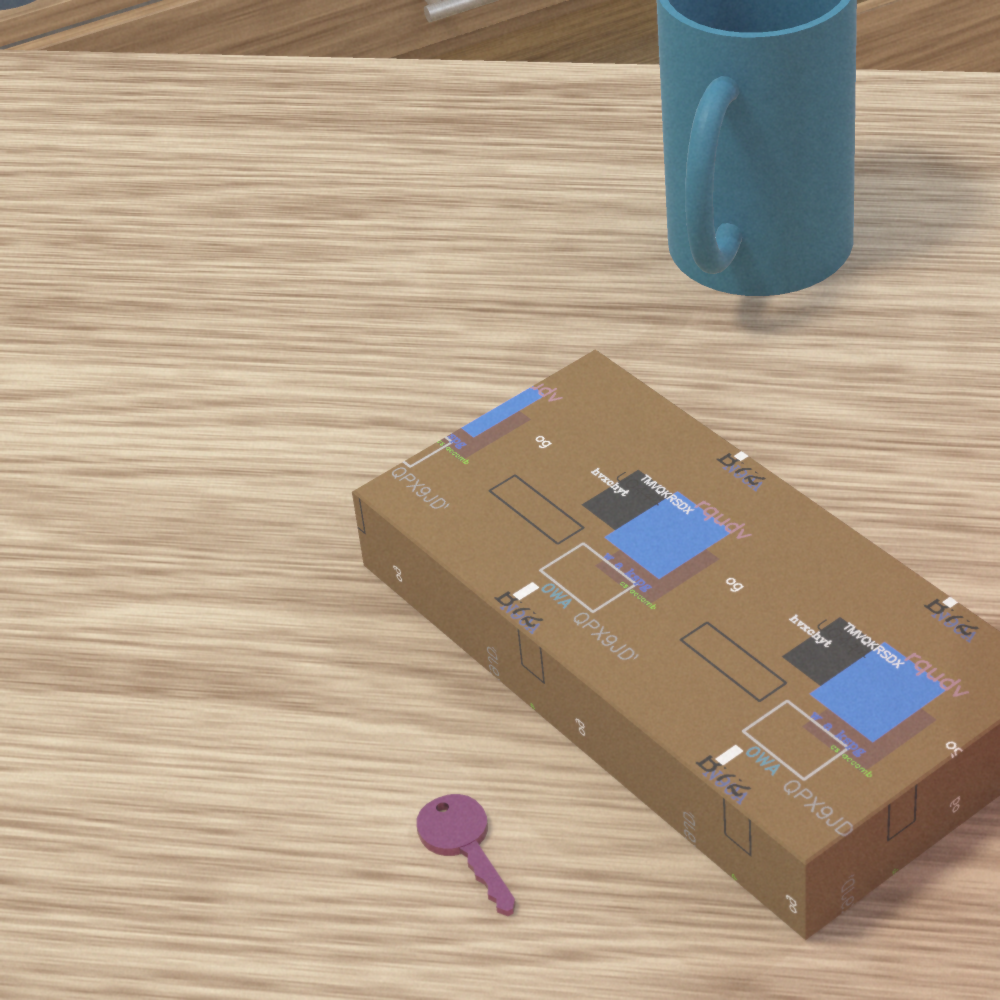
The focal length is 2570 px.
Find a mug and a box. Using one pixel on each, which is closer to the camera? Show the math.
Mug: at (758, 140), depth ≈ 92.8 cm
Box: at (699, 633), depth ≈ 79.7 cm
Compare the depths: 79.7 < 92.8
Closer: box
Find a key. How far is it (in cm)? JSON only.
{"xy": [464, 840], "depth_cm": 78.5}
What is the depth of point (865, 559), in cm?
81.5
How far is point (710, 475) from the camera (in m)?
0.850
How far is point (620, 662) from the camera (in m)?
0.791
